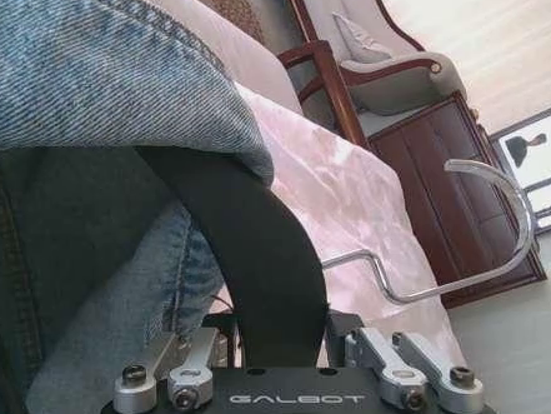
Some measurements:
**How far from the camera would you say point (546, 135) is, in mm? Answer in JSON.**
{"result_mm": 3054}

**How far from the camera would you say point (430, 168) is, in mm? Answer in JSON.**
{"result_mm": 2926}

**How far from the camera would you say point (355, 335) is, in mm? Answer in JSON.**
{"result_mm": 162}

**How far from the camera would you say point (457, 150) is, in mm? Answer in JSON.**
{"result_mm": 2849}

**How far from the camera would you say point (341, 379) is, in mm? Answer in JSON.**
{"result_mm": 131}

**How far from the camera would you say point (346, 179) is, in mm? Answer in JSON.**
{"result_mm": 1098}

